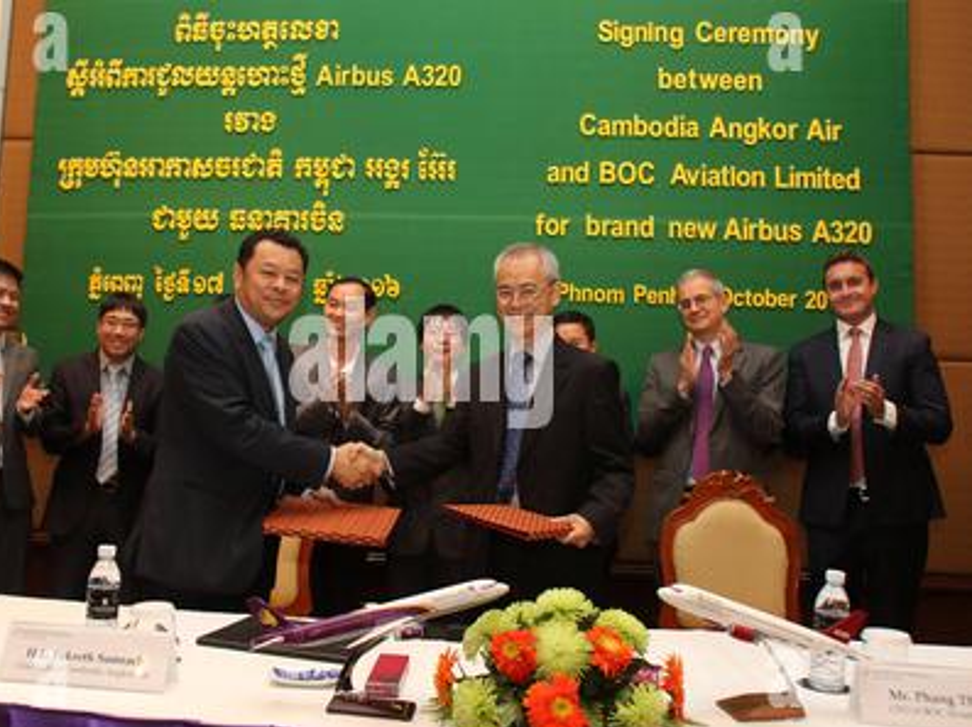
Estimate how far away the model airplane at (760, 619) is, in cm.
143.0
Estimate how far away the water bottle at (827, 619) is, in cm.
156.2
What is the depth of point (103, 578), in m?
1.726
